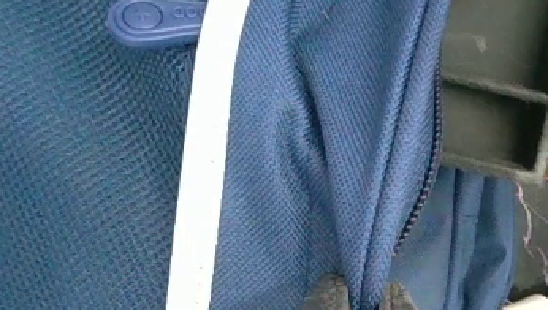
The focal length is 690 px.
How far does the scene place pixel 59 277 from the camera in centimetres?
15.6

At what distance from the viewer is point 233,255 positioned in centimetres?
14.9

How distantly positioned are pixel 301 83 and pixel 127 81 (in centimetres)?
3.9

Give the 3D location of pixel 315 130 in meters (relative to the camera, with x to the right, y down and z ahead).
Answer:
(0.010, -0.005, 0.158)

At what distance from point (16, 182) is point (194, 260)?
0.151 feet

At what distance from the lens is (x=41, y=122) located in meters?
0.163

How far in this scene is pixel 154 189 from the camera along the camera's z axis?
0.157m

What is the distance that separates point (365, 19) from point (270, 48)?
0.023 meters

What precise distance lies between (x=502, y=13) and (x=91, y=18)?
0.351ft

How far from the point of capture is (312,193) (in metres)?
0.154

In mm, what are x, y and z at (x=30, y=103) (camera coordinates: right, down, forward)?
(-54, -11, 165)

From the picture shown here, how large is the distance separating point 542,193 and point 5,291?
1.011ft

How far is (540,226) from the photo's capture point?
380mm

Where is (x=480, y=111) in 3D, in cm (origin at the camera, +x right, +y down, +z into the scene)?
(6.0, -1.3, 19.3)

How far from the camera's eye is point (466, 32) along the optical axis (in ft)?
0.623

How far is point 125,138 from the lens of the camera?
16.0 cm

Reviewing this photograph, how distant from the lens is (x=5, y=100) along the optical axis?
166 mm

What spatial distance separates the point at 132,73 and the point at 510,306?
0.273 m
